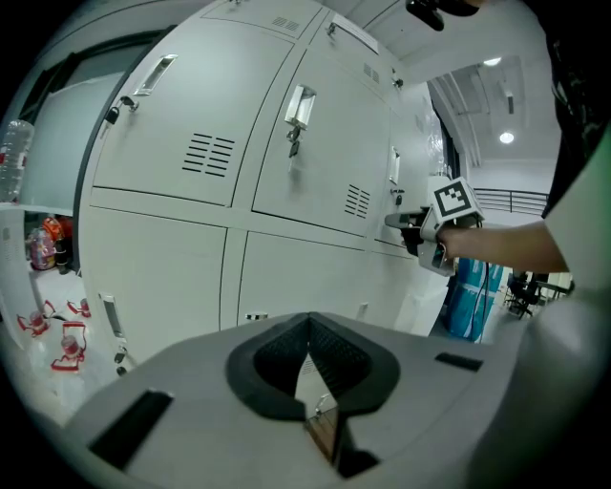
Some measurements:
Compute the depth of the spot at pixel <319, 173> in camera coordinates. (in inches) Approximately 9.7 inches.
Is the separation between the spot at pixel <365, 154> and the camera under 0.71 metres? Yes.
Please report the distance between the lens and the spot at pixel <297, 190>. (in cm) Approximately 23.5 centimetres.
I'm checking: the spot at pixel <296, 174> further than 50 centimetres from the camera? No.
